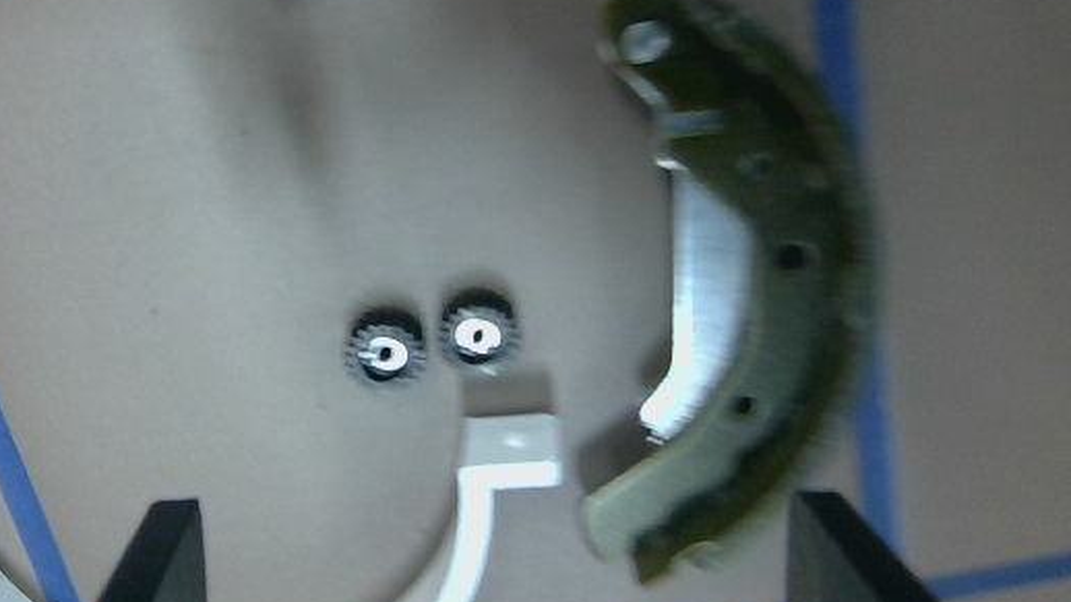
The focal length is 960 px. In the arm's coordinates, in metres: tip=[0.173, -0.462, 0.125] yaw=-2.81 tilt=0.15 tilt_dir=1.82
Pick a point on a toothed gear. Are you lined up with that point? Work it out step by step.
Toothed gear: pixel (383, 348)
Going straight down, the gripper lands at: (467, 295)
Offset right in the image ~ -0.023 m
Offset up in the image ~ -0.015 m
Image right, in the arm's axes = (cos(yaw), sin(yaw)) = (cos(-2.81), sin(-2.81)) = (-0.946, -0.326)
Image up, in the arm's axes = (-sin(yaw), cos(yaw)) = (0.326, -0.946)
Move = offset right * image right + offset up * image up = -0.023 * (-0.946, -0.326) + (-0.015) * (0.326, -0.946) = (0.017, 0.022) m
New position = tip + move = (0.173, -0.462) + (0.017, 0.022) = (0.190, -0.440) m
Distance to move = sqrt(0.017**2 + 0.022**2) = 0.028 m
Lined up (within 0.02 m)? 0.028 >= 0.02, so no
